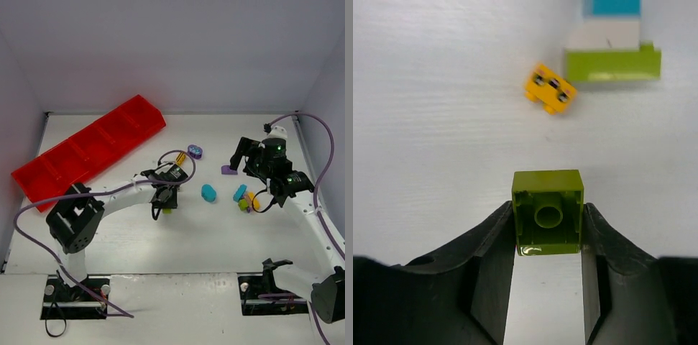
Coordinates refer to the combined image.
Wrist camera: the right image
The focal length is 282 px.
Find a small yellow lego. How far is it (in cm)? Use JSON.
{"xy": [551, 89], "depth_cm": 18.4}
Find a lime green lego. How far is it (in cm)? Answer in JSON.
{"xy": [547, 210], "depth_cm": 14.0}
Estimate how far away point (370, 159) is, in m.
0.216
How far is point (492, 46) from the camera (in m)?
0.200
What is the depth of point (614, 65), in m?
0.184
